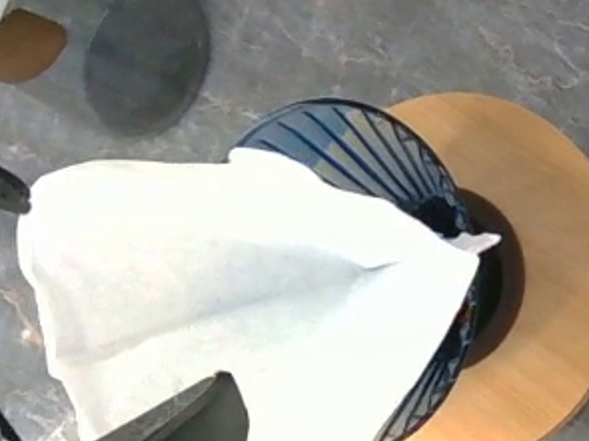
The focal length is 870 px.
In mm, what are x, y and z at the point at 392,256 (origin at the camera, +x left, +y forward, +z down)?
(-19, 167, 7)

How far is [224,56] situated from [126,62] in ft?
0.20

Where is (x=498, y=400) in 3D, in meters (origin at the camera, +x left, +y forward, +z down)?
(-0.062, 0.254, 0.055)

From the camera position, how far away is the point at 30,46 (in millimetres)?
398

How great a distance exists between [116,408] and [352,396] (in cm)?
6.9

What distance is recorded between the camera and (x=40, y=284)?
0.22 metres

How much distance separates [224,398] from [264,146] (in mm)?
106

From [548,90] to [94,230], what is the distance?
224 millimetres

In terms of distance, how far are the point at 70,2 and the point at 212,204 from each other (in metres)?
0.37

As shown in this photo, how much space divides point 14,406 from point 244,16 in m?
0.24

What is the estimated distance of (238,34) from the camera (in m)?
0.46

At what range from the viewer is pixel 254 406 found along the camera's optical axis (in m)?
0.18

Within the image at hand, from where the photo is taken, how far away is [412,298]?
0.542ft

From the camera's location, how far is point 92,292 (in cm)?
21.0

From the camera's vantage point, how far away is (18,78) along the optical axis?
1.359 feet

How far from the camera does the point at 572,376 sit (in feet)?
0.79

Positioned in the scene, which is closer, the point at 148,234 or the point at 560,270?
the point at 148,234

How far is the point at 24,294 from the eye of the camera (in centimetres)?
51.1

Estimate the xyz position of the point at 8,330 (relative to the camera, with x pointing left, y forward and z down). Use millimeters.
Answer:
(153, 516, 62)
